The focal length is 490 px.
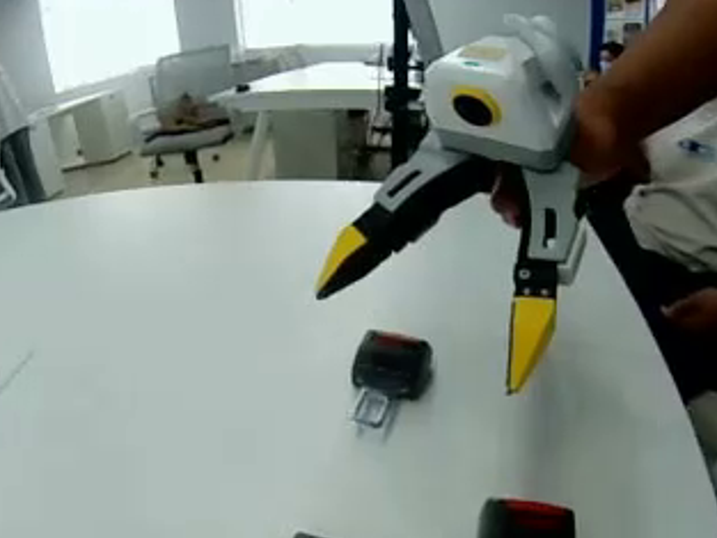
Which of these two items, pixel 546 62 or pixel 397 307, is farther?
pixel 397 307

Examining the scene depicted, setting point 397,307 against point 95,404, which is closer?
point 95,404

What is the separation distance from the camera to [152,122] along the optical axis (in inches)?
112.74

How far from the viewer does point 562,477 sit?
0.266 m

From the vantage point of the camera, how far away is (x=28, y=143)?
277.1 centimetres

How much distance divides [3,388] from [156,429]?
17.1cm

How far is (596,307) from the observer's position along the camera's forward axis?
0.446 metres

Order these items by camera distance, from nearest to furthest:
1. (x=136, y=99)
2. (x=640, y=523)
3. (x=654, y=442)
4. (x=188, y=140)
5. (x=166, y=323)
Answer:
(x=640, y=523) → (x=654, y=442) → (x=166, y=323) → (x=188, y=140) → (x=136, y=99)

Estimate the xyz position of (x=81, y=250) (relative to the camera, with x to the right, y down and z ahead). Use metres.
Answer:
(-0.349, -0.042, 0.557)

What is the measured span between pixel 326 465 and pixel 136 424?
13.6cm

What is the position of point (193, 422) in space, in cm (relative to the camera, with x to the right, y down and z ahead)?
(-10.9, 9.9, 29.7)

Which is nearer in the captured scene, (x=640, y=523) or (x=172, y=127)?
(x=640, y=523)

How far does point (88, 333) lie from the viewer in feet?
1.286

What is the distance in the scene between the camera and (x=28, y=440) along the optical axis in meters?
0.274

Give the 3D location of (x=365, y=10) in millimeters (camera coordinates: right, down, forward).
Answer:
(149, -2374, 3973)

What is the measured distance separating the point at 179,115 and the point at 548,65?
9.073ft

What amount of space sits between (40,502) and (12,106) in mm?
3465

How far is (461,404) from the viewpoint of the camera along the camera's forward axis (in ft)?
1.049

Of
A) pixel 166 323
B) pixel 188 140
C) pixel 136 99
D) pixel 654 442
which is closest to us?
pixel 654 442

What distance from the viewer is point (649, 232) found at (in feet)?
3.126

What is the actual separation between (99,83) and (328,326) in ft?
16.817

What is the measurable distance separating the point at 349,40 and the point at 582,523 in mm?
4476

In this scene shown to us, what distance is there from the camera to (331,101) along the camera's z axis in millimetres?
1881
